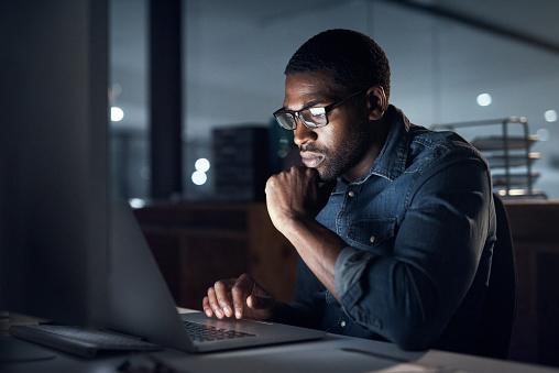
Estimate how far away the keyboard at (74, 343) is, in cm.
120.0
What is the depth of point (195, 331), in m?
1.14
